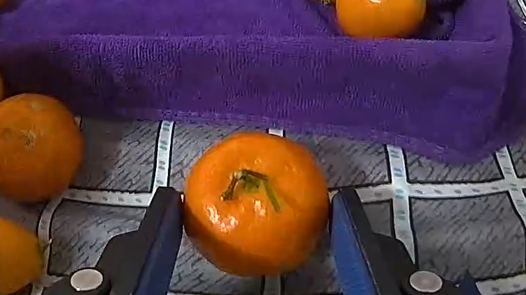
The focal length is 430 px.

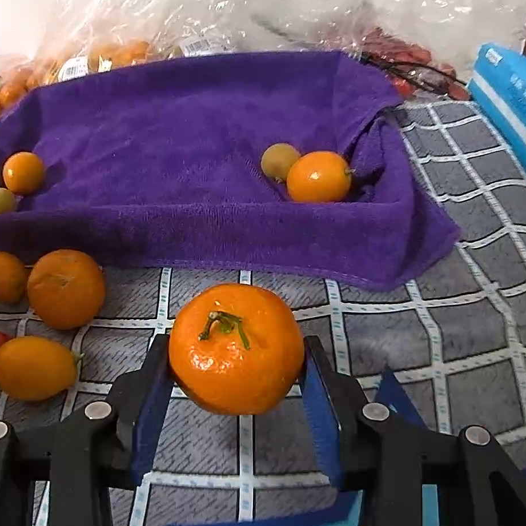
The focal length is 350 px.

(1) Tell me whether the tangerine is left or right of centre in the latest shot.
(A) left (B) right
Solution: (A) left
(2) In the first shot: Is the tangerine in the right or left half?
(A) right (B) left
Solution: (A) right
